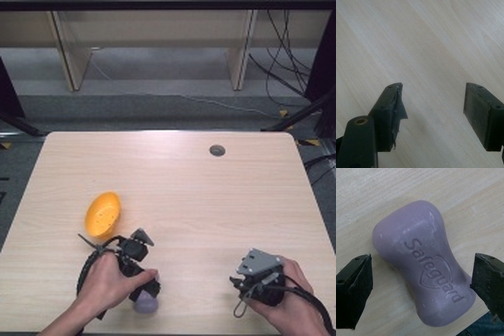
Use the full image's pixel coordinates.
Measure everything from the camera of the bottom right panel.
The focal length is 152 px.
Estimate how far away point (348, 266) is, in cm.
7.9
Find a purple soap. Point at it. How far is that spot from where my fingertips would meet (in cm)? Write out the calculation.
Where the fingertips would meet: at (424, 260), depth ≈ 11.2 cm
Purple soap: at (425, 264), depth ≈ 10.3 cm
Ahead = object depth − fingertip depth = 10.3 − 11.2 = -0.9 cm
Right of the fingertips ≈ -0.1 cm
Down from the fingertips ≈ 0.2 cm
Straight-line distance = √(ahead² + right² + down²) = √((-0.9)² + (-0.1)² + 0.2²) = 0.9 cm
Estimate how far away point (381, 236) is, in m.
0.098
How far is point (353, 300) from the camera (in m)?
0.070
